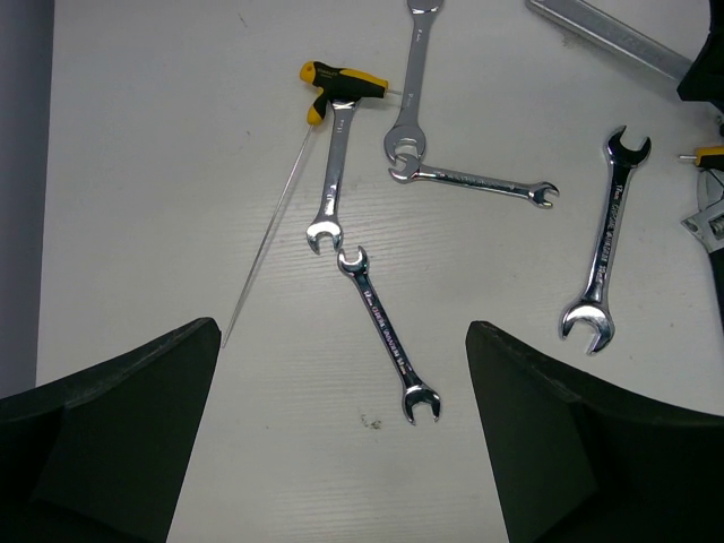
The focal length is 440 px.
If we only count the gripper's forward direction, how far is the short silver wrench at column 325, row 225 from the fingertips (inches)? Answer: 7.2 in forward.
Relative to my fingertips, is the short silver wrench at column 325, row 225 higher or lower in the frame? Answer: In the frame, the short silver wrench at column 325, row 225 appears higher than the fingertips.
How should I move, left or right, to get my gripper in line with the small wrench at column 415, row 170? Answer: Right, as far as I can tell.
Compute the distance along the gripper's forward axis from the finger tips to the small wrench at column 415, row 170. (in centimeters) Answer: Roughly 21.8 cm.
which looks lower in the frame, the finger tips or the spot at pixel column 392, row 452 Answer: In the frame, the spot at pixel column 392, row 452 appears lower than the finger tips.
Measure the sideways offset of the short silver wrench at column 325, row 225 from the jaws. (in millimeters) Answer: Best guess: 21 mm left.
